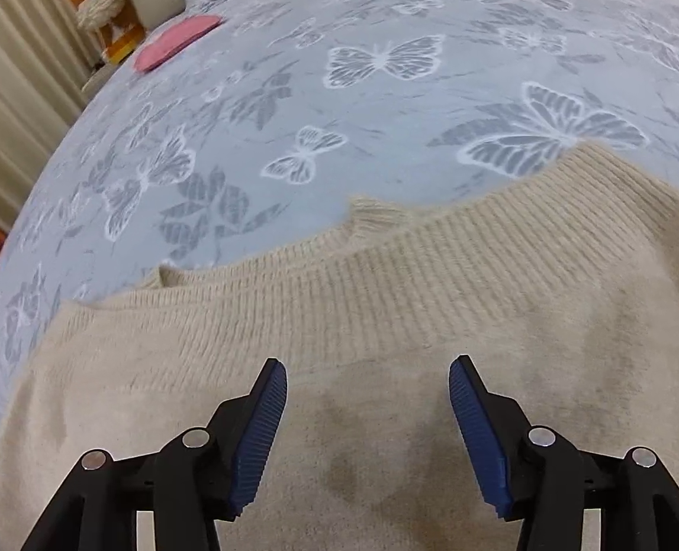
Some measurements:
the camera and the spot at (99, 192) less than 20 cm apart? Answer in JSON.
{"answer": false}
The spot at (538, 453) to the spot at (568, 336), how far in cm? Round it. Answer in JSON.
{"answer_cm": 7}
I need the actual distance from the spot at (591, 340) to the spot at (156, 199), not the on-screen one. Report lengths in cm. Round it. Answer in JSON.
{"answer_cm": 36}
Tell me if the spot at (93, 113) is farther away than the spot at (156, 199). Answer in JSON.
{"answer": true}
